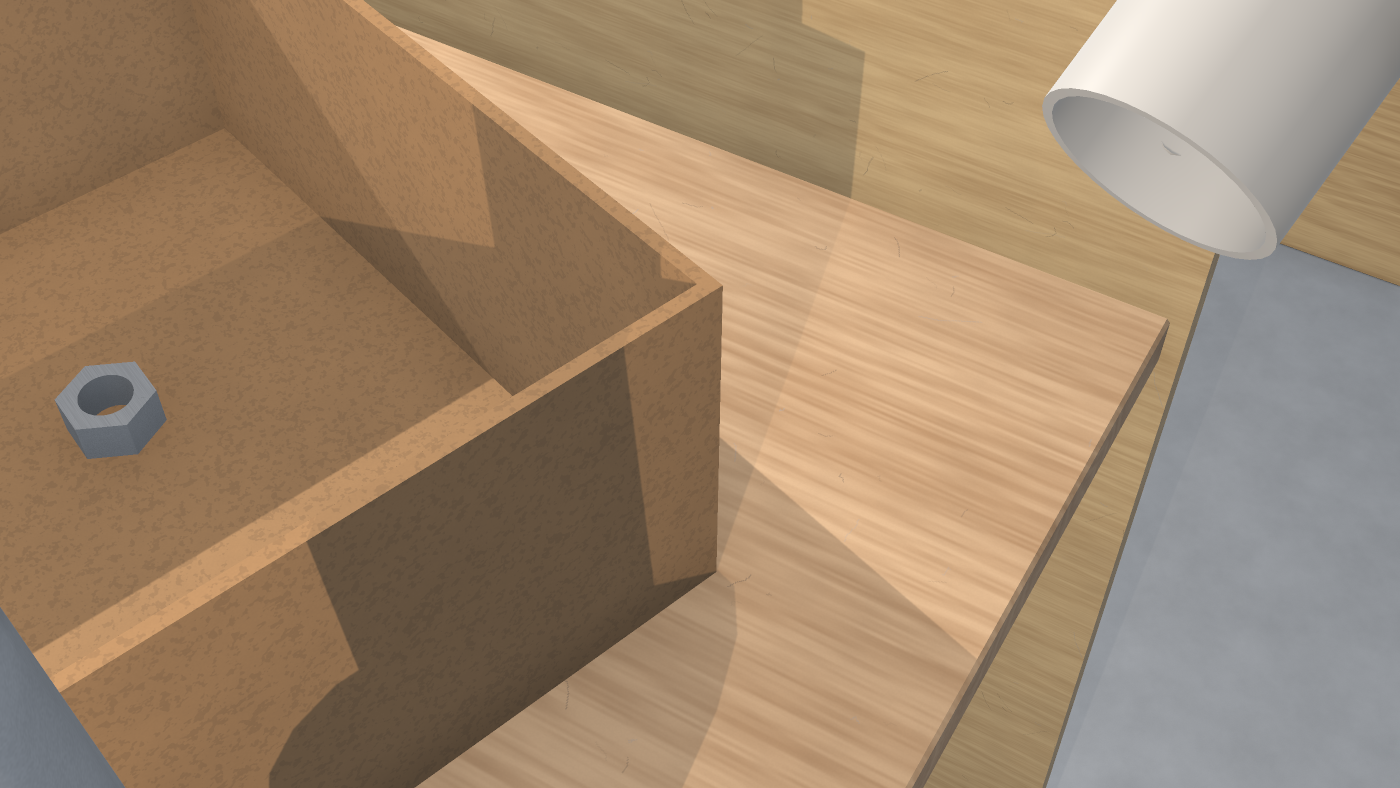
The nut at <103, 395> sits 75.7 cm from the camera.
Of the spot at pixel <519, 211> and the spot at pixel <999, 96>, the one in front from the camera's view is the spot at pixel <519, 211>.
In this image, the depth of the spot at pixel <85, 403> is roughly 74.9 cm.
Seen from the camera, of the spot at pixel <1263, 757> and the spot at pixel <386, 172> the further one is the spot at pixel <1263, 757>.
The distance from the camera to the spot at pixel <1103, 193> is 78.0 cm.
From the viewpoint of this photo, the spot at pixel <999, 533> is 72.2 cm away.
